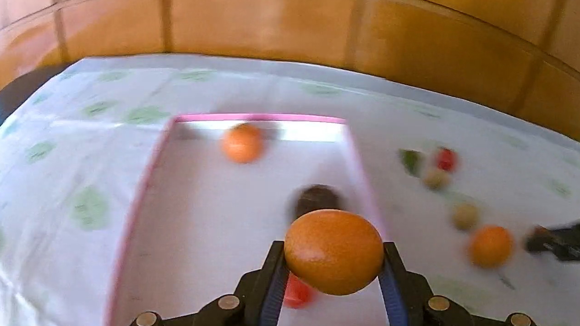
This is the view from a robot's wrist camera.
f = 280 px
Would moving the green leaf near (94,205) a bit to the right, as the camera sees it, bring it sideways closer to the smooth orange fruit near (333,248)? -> Yes
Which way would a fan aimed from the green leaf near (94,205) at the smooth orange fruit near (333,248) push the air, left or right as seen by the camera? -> Right
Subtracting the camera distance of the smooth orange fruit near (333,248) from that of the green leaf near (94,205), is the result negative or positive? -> Positive
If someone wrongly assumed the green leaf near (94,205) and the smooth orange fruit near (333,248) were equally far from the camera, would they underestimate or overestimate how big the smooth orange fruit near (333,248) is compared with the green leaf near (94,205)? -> Overestimate
